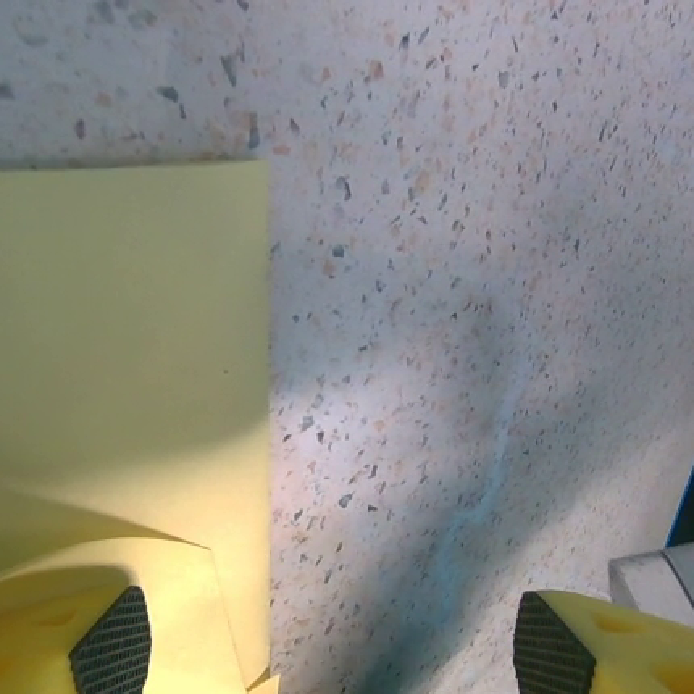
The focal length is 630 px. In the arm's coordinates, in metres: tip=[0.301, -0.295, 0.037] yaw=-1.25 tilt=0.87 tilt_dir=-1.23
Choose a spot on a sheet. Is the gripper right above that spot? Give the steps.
Sheet: pixel (33, 355)
Going straight down, the gripper lands at: (220, 544)
Error right in the picture ≈ -0.024 m
Error up in the picture ≈ 0.044 m
Picture right, in the arm's axes = (cos(yaw), sin(yaw)) = (cos(-1.25), sin(-1.25)) = (0.315, -0.949)
Picture up, in the arm's axes = (-sin(yaw), cos(yaw)) = (0.949, 0.315)
Move = error right × picture right + error up × picture up = -0.024 × (0.315, -0.949) + 0.044 × (0.949, 0.315) = (0.034, 0.037) m
New position = tip + move = (0.301, -0.295) + (0.034, 0.037) = (0.335, -0.258) m
Distance to move = √(0.034² + 0.037²) = 0.050 m
Lined up (within 0.02 m)? 0.050 ≥ 0.02, so no
